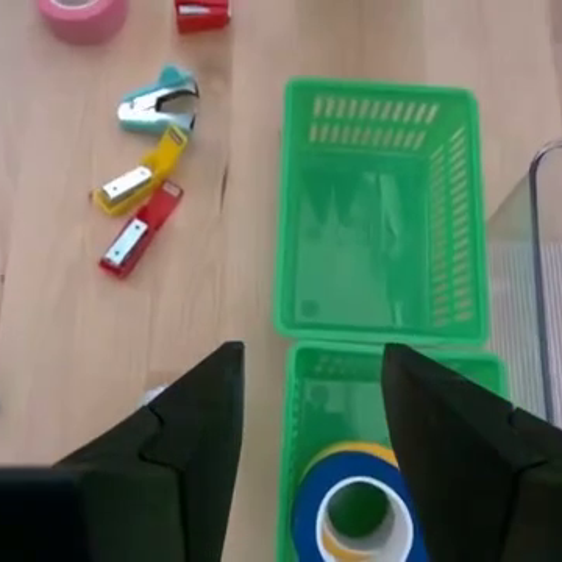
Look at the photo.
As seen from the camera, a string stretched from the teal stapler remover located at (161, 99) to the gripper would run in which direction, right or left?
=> Right
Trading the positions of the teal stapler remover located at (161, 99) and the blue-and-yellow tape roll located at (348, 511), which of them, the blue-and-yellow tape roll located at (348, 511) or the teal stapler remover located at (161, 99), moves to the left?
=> The blue-and-yellow tape roll
